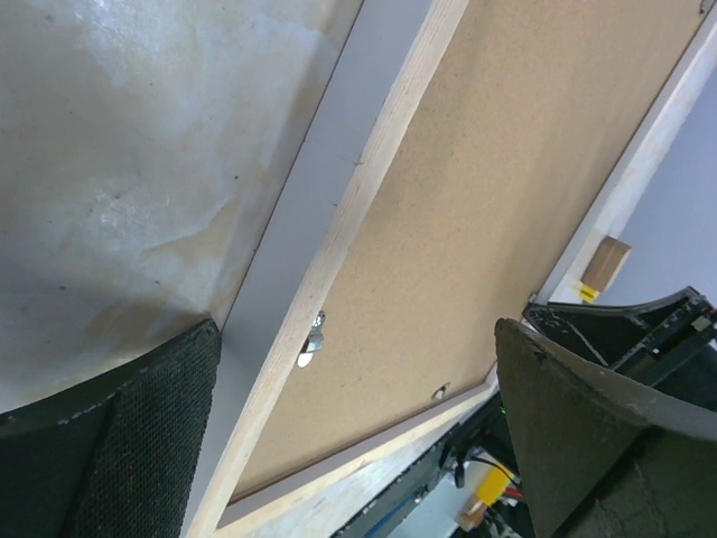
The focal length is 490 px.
- pixel column 53, row 401 camera range: 8.6cm.
- farther from viewpoint pixel column 201, row 183 vs pixel column 422, row 481: Pixel column 422, row 481.
- nearer item, pixel column 215, row 131 vs pixel column 625, row 492: Pixel column 625, row 492.
- distance from camera to pixel column 183, row 483: 11.7cm.
- pixel column 55, row 500 ↔ pixel column 183, row 483 distance: 5.3cm.
- pixel column 55, row 500 camera distance: 6.8cm.
